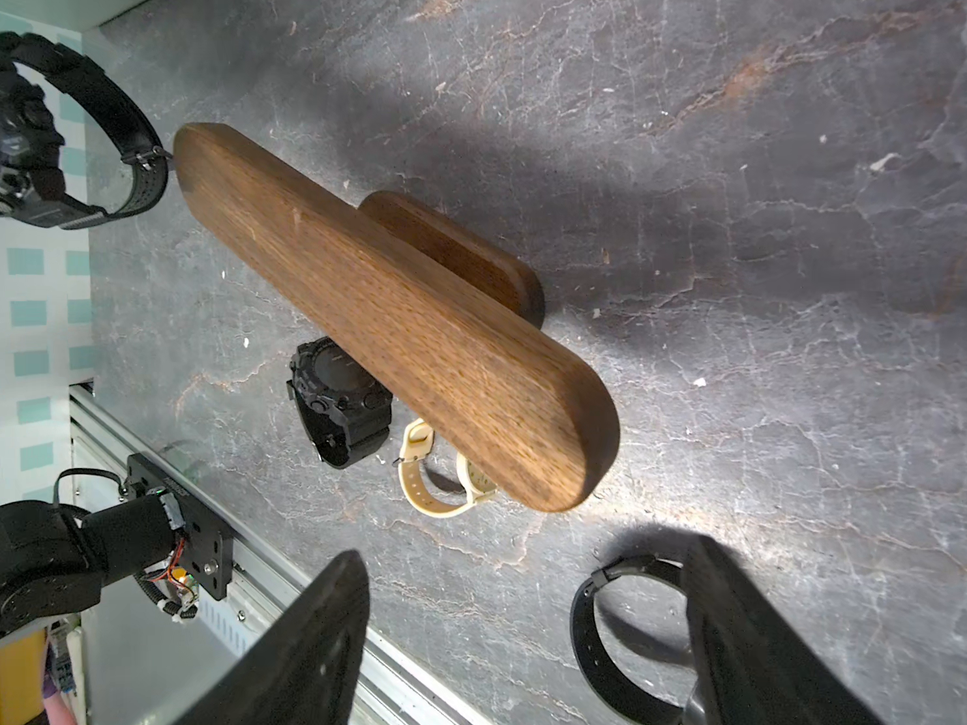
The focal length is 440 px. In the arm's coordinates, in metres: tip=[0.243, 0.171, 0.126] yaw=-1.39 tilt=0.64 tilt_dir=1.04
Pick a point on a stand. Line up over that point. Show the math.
Stand: at (388, 308)
Going straight down, the gripper lands at: (649, 441)
Offset right in the picture ≈ -0.073 m
Offset up in the picture ≈ 0.056 m
Picture right, in the arm's axes = (cos(yaw), sin(yaw)) = (cos(-1.39), sin(-1.39)) = (0.180, -0.984)
Picture up, in the arm's axes = (-sin(yaw), cos(yaw)) = (0.984, 0.180)
Move = offset right · picture right + offset up · picture up = -0.073 · (0.180, -0.984) + 0.056 · (0.984, 0.180) = (0.042, 0.082) m
New position = tip + move = (0.243, 0.171) + (0.042, 0.082) = (0.285, 0.253) m
Length of the move = √(0.042² + 0.082²) = 0.092 m
Lined up to begin with (within 0.02 m)? 0.092 ≥ 0.02, so no
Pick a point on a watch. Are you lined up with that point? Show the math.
Watch: at (36, 132)
Going straight down, the gripper lands at: (649, 441)
Offset right in the picture ≈ -0.213 m
Offset up in the picture ≈ 0.120 m
Picture right, in the arm's axes = (cos(yaw), sin(yaw)) = (cos(-1.39), sin(-1.39)) = (0.180, -0.984)
Picture up, in the arm's axes = (-sin(yaw), cos(yaw)) = (0.984, 0.180)
Move = offset right · picture right + offset up · picture up = -0.213 · (0.180, -0.984) + 0.120 · (0.984, 0.180) = (0.080, 0.231) m
New position = tip + move = (0.243, 0.171) + (0.080, 0.231) = (0.323, 0.402) m
Length of the move = √(0.080² + 0.231²) = 0.244 m
Lined up (within 0.02 m)? 0.244 ≥ 0.02, so no
